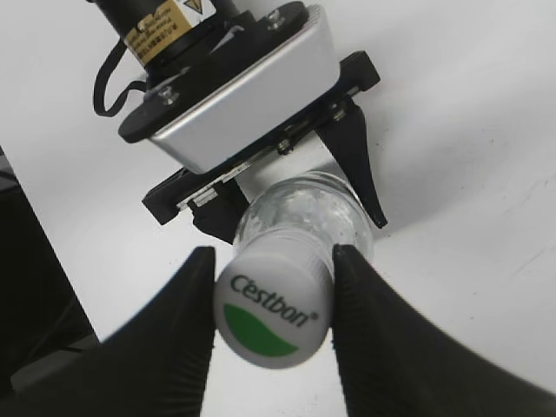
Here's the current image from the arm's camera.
Figure out whether the cap at (274, 317) or point (404, 221) is nearer the camera.
Answer:
The cap at (274, 317)
how far point (404, 221) from the cap at (274, 317)
[m]
Answer:
Around 0.188m
What distance separates point (446, 209) from the camera? [m]
Answer:
Around 0.267m
Tell me if point (224, 69) is nearer to the camera than 0.08m.
Answer:
No
Please report the distance between the lens and point (482, 226). [m]
Answer:
Around 0.263m
Does point (448, 46) sit beyond the 0.33m mark from the camera?
Answer:
No
Estimate the distance between the camera and point (8, 49). [m]
Answer:
Around 0.314m
Please report the distance between the lens and point (517, 313). [m]
Answer:
Around 0.264m
